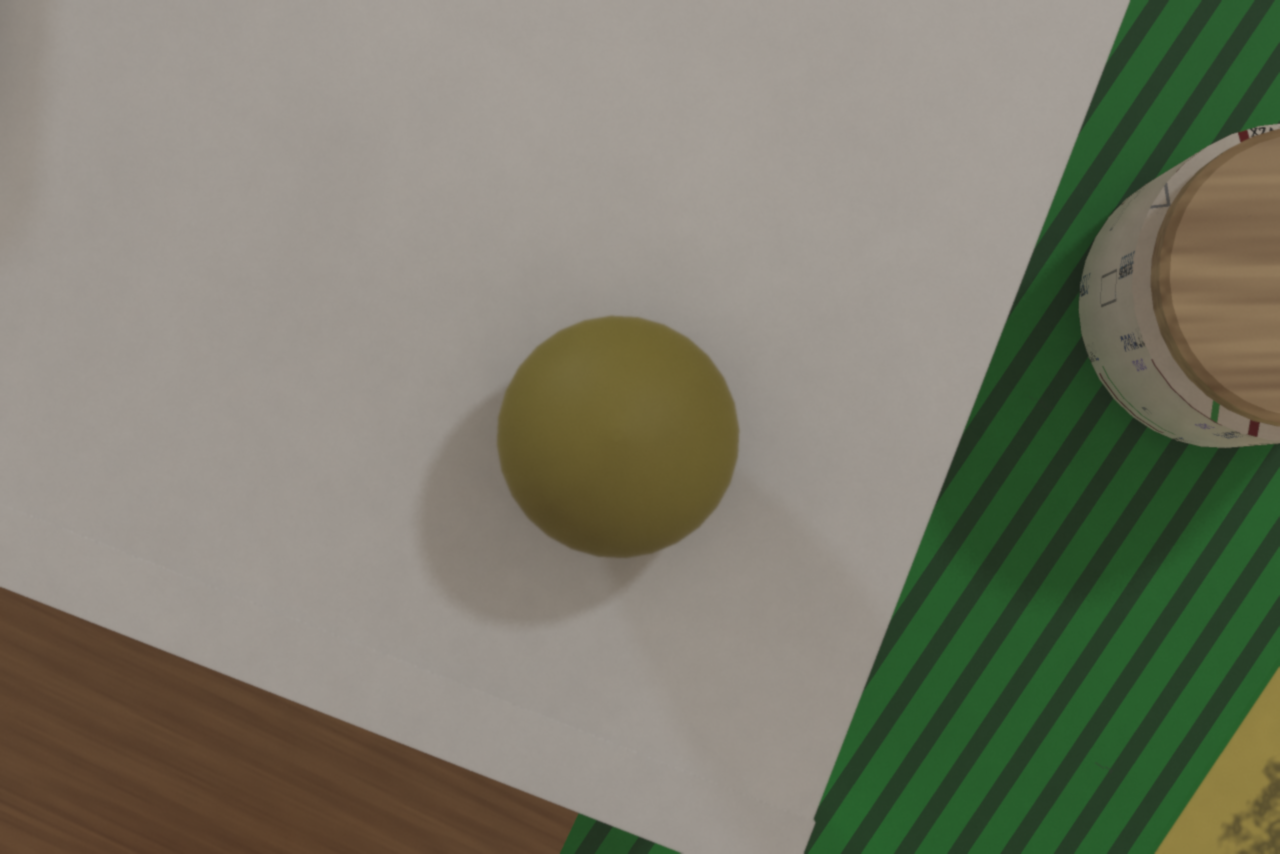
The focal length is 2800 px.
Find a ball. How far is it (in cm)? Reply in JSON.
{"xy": [618, 436], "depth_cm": 44.0}
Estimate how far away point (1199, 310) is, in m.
0.630
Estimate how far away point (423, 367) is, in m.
0.480
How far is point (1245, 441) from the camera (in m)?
0.672
